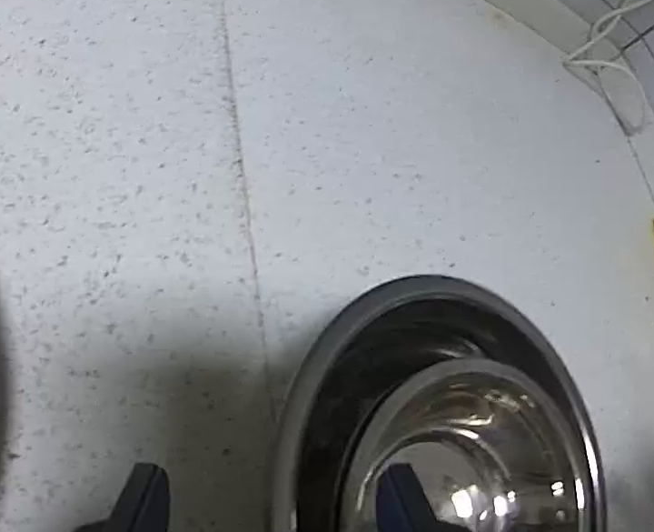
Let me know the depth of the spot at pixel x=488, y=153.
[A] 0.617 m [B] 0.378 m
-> B
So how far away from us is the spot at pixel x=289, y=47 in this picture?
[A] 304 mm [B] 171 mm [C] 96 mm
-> A
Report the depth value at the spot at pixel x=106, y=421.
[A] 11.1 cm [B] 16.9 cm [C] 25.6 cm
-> B
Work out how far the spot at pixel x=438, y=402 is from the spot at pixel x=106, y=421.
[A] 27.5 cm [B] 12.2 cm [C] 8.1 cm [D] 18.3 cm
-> B
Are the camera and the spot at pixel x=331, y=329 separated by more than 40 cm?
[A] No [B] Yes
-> A
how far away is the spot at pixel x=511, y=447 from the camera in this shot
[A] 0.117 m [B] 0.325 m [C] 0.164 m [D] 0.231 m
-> D
